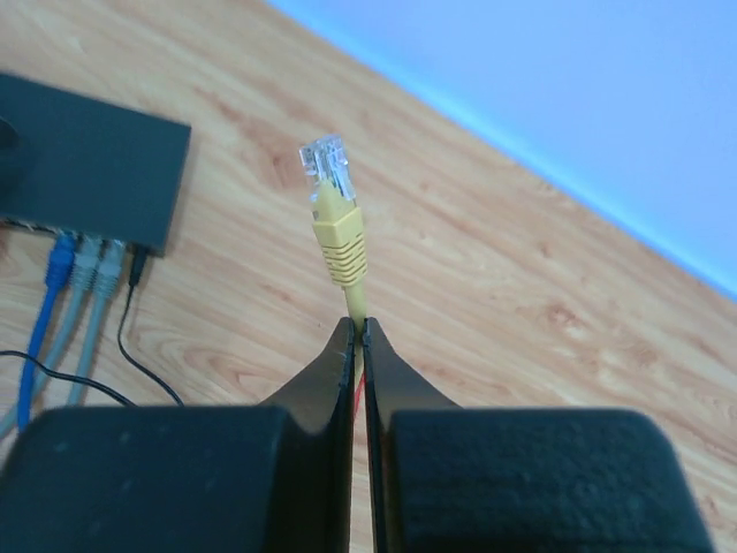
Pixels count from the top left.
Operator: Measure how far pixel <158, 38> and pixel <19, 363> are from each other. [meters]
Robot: About 0.272 m.
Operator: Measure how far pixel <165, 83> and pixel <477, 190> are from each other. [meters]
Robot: About 0.302 m.
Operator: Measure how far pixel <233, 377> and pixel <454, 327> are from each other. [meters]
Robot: About 0.193 m.
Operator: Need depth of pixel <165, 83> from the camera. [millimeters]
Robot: That's 357 mm.
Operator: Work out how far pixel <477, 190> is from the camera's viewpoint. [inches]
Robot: 18.0 in.
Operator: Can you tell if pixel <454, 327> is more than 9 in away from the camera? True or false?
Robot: true
